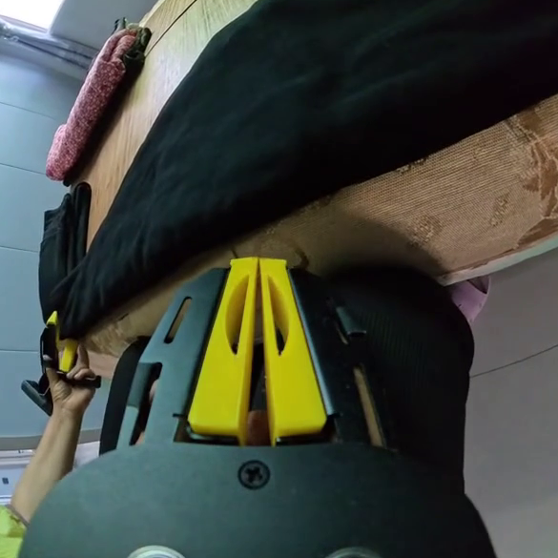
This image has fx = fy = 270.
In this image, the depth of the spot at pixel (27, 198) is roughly 106.5 cm.
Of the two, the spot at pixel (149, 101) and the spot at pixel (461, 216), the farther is the spot at pixel (149, 101).
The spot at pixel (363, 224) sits 17.0 cm from the camera.
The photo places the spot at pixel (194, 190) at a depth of 18.4 cm.
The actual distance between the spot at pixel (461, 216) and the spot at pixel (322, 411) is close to 15.6 cm.
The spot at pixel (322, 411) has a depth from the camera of 6.4 cm.
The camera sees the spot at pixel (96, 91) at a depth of 52.6 cm.
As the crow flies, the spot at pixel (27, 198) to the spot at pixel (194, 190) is 168.3 cm.
